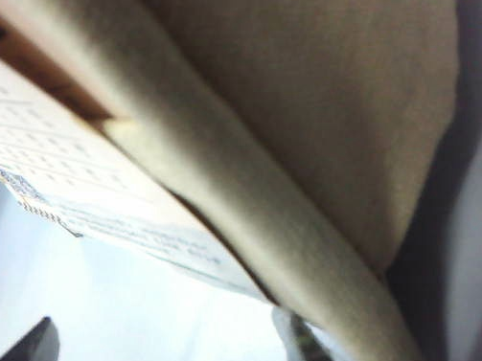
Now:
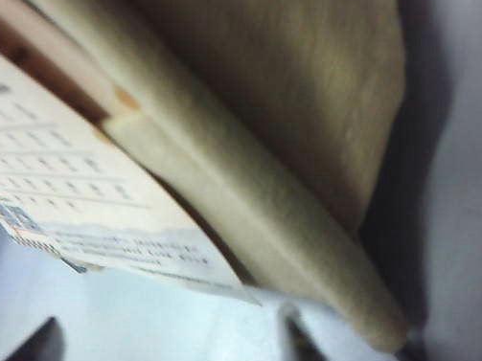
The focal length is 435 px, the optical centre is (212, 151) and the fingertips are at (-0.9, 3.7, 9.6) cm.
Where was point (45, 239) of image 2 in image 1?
[51, 210]
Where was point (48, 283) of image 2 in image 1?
[49, 253]
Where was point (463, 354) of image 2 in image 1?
out of view
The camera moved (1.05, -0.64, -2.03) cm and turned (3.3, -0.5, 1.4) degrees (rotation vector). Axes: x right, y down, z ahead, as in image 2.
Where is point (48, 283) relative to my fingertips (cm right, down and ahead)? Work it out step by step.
Same point in image 1: (49, 253)
Lens distortion: small
With the camera's turn undone = (49, 253) rotated by (-3.3, 0.5, -1.4) degrees = (54, 283)
Shift in x = 54 − 48 = 6 px, too small to triangulate
Depth by eye ≈ 28.0 cm
Right of the camera = (x − centre x) × depth ÷ focal length = (48 − 212) × 28.0 ÷ 435 = -10.6 cm
Down from the camera = (y − centre y) × depth ÷ focal length = (283 − 151) × 28.0 ÷ 435 = 8.5 cm
From the fingertips = (right, down, depth) − fingertips = (-10.6, 8.5, 28.0) − (-0.9, 3.7, 9.6) = (-9.7, 4.8, 18.4) cm
Between the fingers? no
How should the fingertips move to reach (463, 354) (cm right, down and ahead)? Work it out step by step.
Same point in image 1: out of view, so can't triangulate
Depth by eye ≈ 9.3 cm
Right of the camera = (x − centre x) × depth ÷ focal length = (463 − 212) × 9.3 ÷ 435 = 5.4 cm
Down from the camera = (y − centre y) × depth ÷ focal length = (354 − 151) × 9.3 ÷ 435 = 4.3 cm
From the fingertips = (right, down, depth) − fingertips = (5.4, 4.3, 9.3) − (-0.9, 3.7, 9.6) = (6.3, 0.6, -0.3) cm
Between the fingers? no
